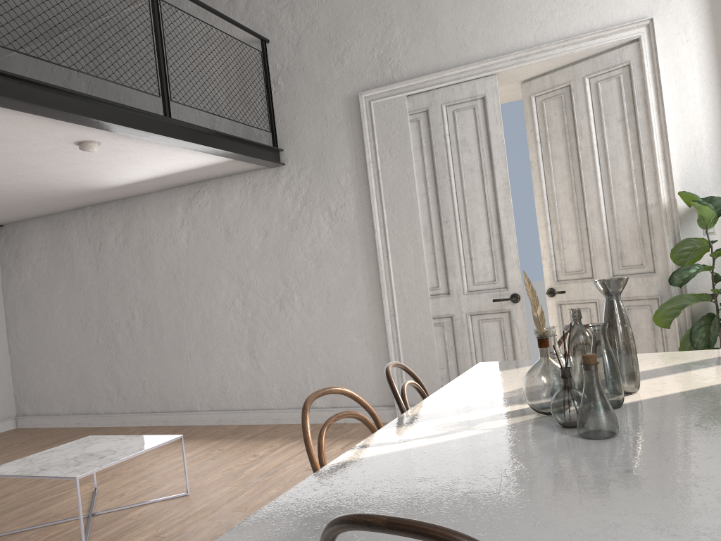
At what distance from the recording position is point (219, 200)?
246 inches

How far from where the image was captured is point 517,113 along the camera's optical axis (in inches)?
1701

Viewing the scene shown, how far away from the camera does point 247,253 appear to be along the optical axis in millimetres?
6124

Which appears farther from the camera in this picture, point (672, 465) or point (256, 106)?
point (256, 106)

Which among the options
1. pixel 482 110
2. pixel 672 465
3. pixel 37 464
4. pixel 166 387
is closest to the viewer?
pixel 672 465

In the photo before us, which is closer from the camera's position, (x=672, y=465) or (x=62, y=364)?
(x=672, y=465)

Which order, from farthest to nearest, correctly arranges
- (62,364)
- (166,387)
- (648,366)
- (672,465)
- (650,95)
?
(62,364), (166,387), (650,95), (648,366), (672,465)

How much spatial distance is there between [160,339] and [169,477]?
2.30m

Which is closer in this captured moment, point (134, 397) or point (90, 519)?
point (90, 519)

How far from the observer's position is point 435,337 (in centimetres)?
540

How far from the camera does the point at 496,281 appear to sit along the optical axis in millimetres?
5153

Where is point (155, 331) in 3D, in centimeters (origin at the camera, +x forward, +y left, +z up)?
(665, 218, -59)

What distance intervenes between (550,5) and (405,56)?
1.23 meters

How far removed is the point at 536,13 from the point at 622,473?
4444 millimetres

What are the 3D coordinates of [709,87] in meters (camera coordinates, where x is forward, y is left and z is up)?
(4.44, -2.48, 1.34)

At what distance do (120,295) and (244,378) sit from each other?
1.81 m

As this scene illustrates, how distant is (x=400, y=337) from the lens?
18.0ft

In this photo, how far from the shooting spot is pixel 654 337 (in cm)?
473

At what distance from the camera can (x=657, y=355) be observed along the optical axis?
9.02 ft

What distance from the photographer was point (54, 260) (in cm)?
724

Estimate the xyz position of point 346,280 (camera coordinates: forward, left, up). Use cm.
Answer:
(569, 13, -4)

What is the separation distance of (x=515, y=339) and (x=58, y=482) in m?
3.76

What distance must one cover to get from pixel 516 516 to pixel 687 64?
14.4 feet
